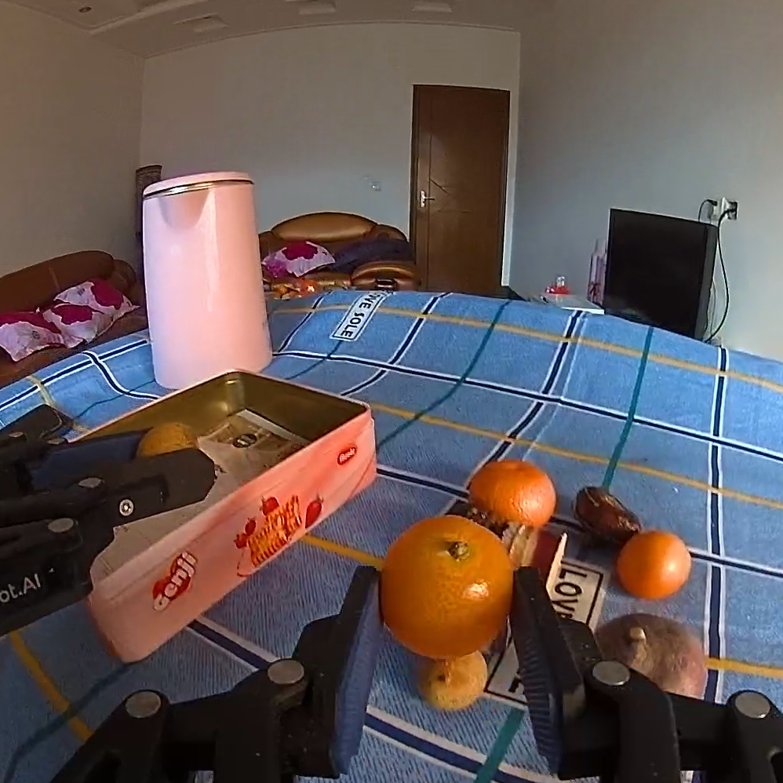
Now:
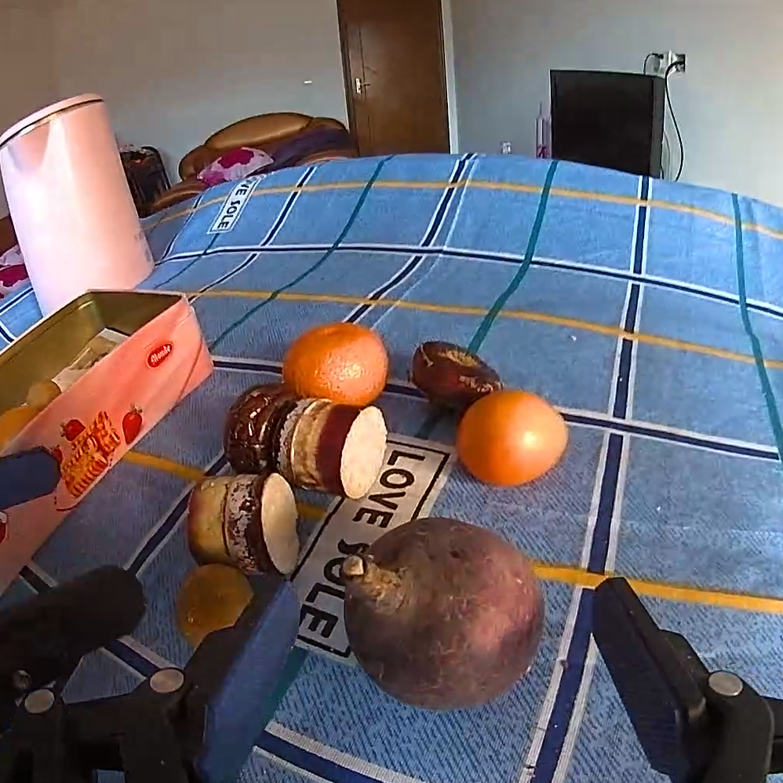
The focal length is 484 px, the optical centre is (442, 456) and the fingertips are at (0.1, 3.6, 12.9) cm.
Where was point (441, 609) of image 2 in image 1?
[668, 665]
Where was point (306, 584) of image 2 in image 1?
[514, 662]
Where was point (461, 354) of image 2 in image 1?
[612, 499]
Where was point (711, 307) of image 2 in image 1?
[773, 467]
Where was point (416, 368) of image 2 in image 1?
[581, 507]
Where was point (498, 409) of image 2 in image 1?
[654, 544]
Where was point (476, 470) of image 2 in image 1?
[631, 586]
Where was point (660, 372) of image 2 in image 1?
[741, 520]
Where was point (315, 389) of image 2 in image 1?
[509, 513]
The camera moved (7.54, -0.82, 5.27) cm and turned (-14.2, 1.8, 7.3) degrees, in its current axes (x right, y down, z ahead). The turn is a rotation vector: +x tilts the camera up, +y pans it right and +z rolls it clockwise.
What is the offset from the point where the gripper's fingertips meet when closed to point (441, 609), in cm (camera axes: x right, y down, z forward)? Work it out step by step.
Match in image 1: (668, 665)
Lens distortion: too large to triangulate
Depth by eye ≈ 9.5 cm
Right of the camera = (x − centre x) × depth / focal length = (441 − 442) × 9.5 / 484 = 0.0 cm
Down from the camera = (y − centre y) × depth / focal length = (609 − 456) × 9.5 / 484 = 3.0 cm
From the fingertips = (right, down, depth) − fingertips = (0.0, 3.0, 9.5) − (0.1, 3.6, 12.9) = (-0.1, -0.6, -3.4) cm
Between the fingers? maybe
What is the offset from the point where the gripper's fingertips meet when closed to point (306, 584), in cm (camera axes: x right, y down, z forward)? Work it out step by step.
Match in image 1: (514, 662)
Lens distortion: too large to triangulate
Depth by eye ≈ 14.8 cm
Right of the camera ≈ -4.4 cm
Down from the camera ≈ 4.2 cm
From the fingertips = (right, down, depth) − fingertips = (-4.4, 4.2, 14.8) − (0.1, 3.6, 12.9) = (-4.5, 0.6, 1.9) cm
Between the fingers? no
